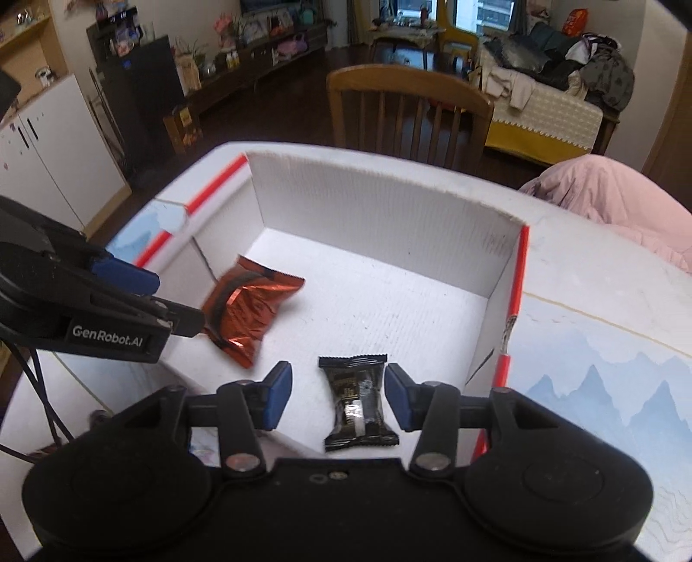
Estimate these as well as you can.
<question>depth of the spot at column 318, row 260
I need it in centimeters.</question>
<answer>35.0 centimeters from the camera.</answer>
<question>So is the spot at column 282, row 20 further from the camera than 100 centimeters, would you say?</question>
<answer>yes</answer>
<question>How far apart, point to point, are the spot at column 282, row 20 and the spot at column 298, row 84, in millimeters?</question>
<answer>Looks like 1171 millimeters.</answer>
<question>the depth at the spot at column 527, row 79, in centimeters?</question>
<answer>Its depth is about 115.6 centimeters.</answer>
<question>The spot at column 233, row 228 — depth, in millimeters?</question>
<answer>Looks like 325 millimeters.</answer>
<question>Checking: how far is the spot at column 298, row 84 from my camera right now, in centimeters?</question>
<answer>The depth is 261.9 centimeters.</answer>
